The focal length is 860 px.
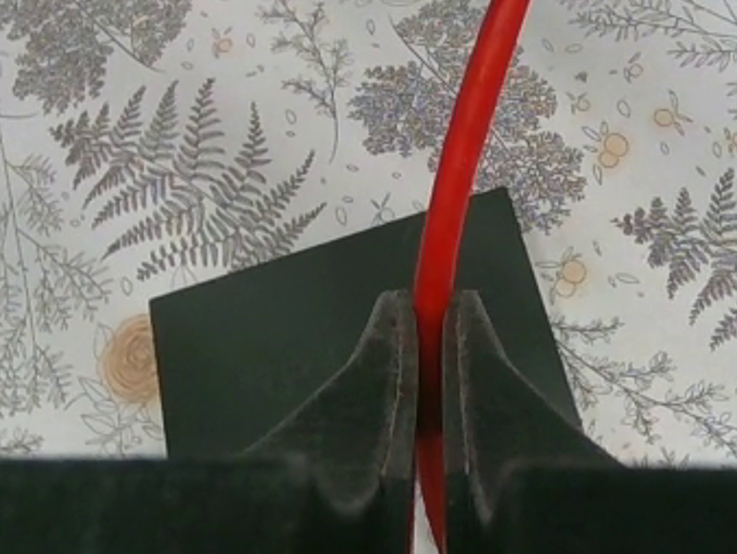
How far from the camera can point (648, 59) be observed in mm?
369

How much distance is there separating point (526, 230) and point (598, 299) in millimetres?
43

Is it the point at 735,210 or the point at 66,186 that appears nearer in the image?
the point at 735,210

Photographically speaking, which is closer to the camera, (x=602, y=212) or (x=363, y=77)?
(x=602, y=212)

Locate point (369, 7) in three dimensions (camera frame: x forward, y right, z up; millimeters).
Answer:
(417, 1, 134)

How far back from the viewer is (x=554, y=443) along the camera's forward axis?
84 mm

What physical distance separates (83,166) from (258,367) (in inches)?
6.20

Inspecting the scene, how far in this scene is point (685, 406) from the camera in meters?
0.324

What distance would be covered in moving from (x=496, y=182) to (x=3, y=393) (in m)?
0.243

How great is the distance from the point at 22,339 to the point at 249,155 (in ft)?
0.441

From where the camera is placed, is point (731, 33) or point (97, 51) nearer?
point (731, 33)

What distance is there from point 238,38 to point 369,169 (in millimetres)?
106

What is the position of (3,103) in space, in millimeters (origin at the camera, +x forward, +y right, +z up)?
(461, -192, 92)

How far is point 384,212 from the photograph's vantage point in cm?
38.2

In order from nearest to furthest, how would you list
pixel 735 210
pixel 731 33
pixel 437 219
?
1. pixel 437 219
2. pixel 735 210
3. pixel 731 33

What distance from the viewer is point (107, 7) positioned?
0.463m

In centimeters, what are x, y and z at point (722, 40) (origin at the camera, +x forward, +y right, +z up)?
(36.2, 15.8, 10.5)

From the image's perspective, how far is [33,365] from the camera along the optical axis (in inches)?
16.08

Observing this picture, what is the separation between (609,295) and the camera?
1.129 feet

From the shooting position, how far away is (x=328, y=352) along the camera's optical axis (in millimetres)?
344

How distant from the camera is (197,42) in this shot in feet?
1.441

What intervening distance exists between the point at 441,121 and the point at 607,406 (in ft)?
0.481

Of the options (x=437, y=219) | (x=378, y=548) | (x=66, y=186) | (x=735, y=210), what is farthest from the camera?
(x=66, y=186)
